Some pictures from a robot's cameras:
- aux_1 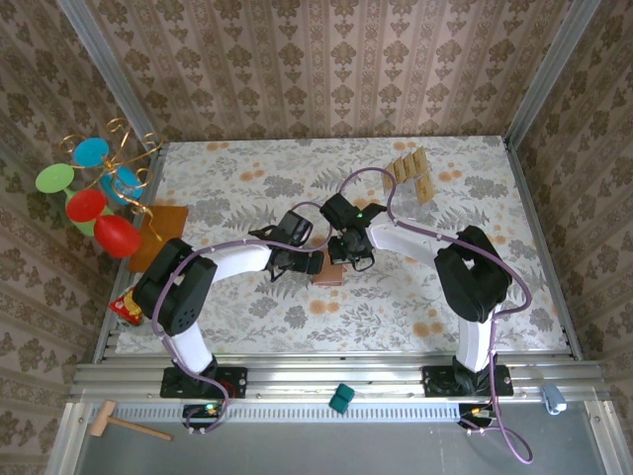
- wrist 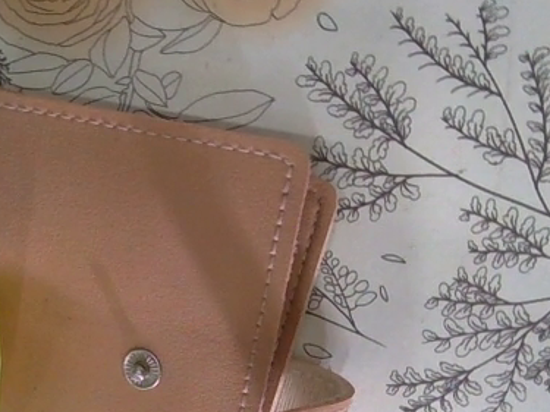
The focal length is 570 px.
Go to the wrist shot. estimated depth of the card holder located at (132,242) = 11.5 cm.
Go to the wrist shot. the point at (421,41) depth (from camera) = 11.7 cm.
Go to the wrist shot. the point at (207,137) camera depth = 11.4 cm.
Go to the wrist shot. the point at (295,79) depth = 12.1 cm.
